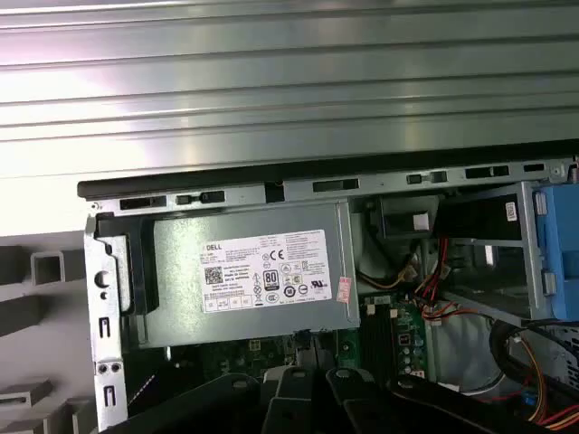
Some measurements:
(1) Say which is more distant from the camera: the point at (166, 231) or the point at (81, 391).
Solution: The point at (81, 391).
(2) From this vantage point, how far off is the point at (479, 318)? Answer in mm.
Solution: Depth: 370 mm.
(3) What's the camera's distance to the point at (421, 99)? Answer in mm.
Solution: The depth is 378 mm.
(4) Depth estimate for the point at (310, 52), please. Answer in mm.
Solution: 377 mm or so.
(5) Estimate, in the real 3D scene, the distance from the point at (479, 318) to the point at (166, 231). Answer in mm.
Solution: My estimate is 329 mm.
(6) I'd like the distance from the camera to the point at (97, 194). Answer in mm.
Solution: It's 201 mm away.
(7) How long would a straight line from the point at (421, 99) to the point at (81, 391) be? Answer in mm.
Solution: It comes to 461 mm.
